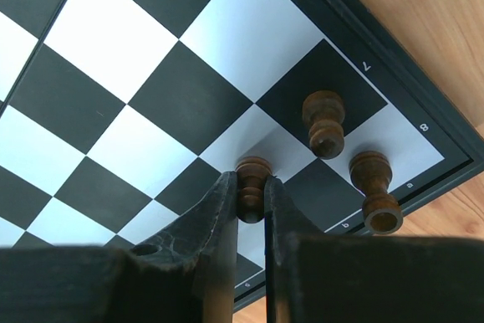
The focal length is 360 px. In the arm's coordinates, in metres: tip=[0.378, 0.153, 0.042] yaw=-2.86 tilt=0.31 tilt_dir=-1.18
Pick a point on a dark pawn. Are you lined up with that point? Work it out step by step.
Dark pawn: pixel (253, 169)
Spot straight below the gripper: (253, 172)
Error right in the picture: about 0.001 m
Error up in the picture: about 0.006 m
Picture right, in the arm's axes = (cos(yaw), sin(yaw)) = (cos(-2.86), sin(-2.86)) = (-0.961, -0.278)
Picture up, in the arm's axes = (-sin(yaw), cos(yaw)) = (0.278, -0.961)
Move = error right * picture right + error up * picture up = 0.001 * (-0.961, -0.278) + 0.006 * (0.278, -0.961) = (0.001, -0.006) m
Target = tip + move = (0.378, 0.153) + (0.001, -0.006) = (0.379, 0.147) m
Length of the move = sqrt(0.001^2 + (-0.006)^2) = 0.006 m
Lined up (within 0.02 m)? 0.006 < 0.02, so yes
